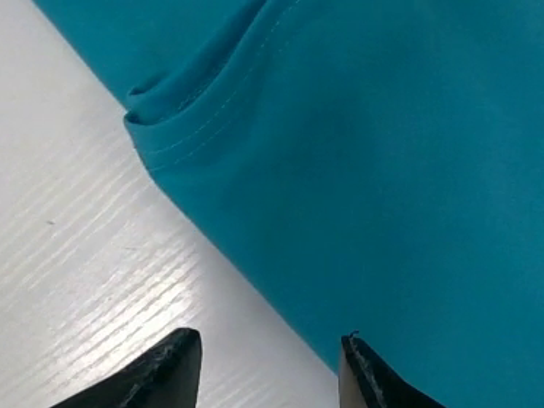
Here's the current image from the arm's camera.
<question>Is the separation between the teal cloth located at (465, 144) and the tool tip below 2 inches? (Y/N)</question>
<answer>N</answer>
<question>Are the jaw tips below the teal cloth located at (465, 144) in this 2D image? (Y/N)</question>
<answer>Y</answer>
